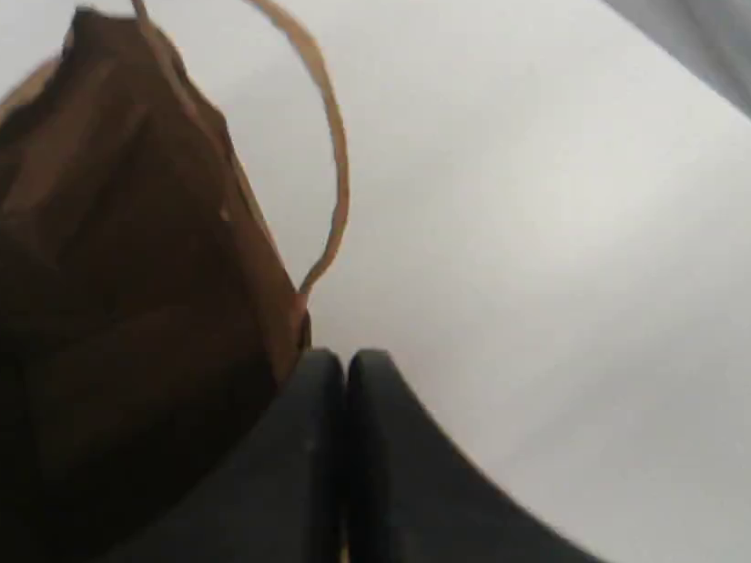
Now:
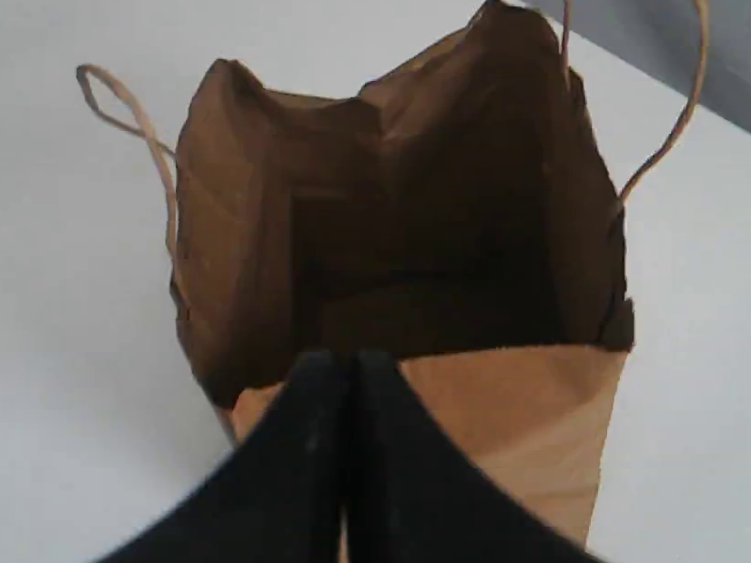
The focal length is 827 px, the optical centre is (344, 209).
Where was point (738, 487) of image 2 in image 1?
[633, 520]
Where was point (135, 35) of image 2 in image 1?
out of view
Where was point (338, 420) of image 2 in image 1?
on the gripper
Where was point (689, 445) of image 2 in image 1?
[585, 465]
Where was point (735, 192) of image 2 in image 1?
[688, 160]
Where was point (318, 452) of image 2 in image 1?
on the gripper
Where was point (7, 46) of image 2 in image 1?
out of view
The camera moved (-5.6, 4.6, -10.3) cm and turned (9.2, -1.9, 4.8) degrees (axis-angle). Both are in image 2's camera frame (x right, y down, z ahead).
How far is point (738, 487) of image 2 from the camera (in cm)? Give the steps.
Match in image 1: (633, 520)
Lens distortion: small
Corrected for the turn = (633, 520) rotated by (-9.2, 1.9, -4.8) degrees = (721, 658)
Disparity in y = 658 - 487 = 171 px
Pixels from centre = 658 - 209 = 449 px
Depth = (focal length * move down - pixels from centre * move ahead) / disparity = (827 * 4.6 - 449 * (-10.3)) / 171 = (3804.2 - (-4624.7)) / 171 = 8428.9 / 171 = 49.3 cm
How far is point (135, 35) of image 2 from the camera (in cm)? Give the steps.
Match in image 1: out of view, so can't triangulate
Depth by eye ≈ 80.2 cm
